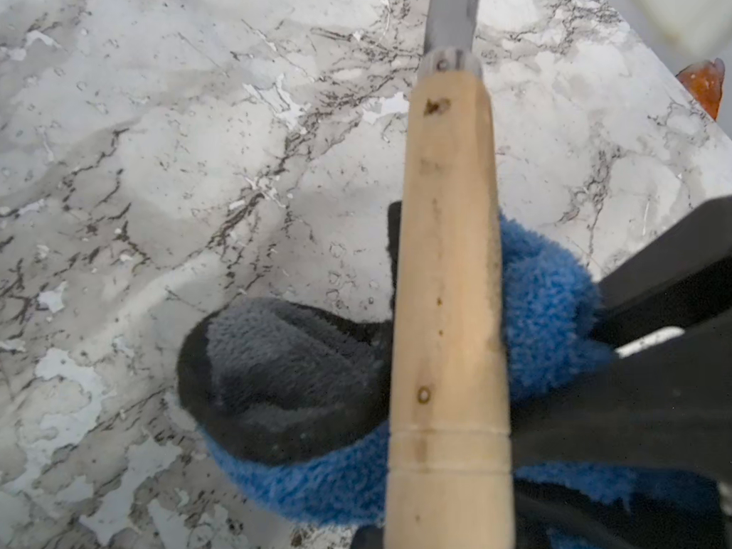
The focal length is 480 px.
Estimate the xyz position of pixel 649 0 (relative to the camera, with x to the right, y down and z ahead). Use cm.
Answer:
(3.1, -2.8, 4.8)

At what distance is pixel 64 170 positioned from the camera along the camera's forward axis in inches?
6.86

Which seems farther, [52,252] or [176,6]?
[176,6]

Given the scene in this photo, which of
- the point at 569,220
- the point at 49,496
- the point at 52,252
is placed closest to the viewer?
the point at 49,496

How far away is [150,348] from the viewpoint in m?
0.16

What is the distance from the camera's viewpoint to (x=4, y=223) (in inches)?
6.37

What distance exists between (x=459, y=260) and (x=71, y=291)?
5.02 inches

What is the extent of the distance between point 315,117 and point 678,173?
27.5cm

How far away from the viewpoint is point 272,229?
192mm

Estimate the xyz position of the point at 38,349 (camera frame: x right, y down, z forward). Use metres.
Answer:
(-0.091, 0.020, 0.151)

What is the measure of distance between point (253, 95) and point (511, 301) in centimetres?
16.2

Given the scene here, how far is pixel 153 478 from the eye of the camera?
0.15 meters

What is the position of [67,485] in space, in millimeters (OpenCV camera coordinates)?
(-78, 53, 140)

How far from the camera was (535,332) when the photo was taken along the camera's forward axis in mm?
92

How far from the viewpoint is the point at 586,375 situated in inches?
3.60

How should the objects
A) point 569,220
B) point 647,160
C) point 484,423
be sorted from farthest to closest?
point 647,160 > point 569,220 > point 484,423

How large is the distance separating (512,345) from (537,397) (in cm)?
1.2

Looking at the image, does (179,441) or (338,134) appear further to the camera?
(338,134)

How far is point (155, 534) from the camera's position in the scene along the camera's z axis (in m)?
0.14

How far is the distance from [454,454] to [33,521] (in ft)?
0.39

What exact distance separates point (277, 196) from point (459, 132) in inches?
4.49

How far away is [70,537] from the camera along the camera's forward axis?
136 millimetres

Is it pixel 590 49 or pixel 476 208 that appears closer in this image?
pixel 476 208
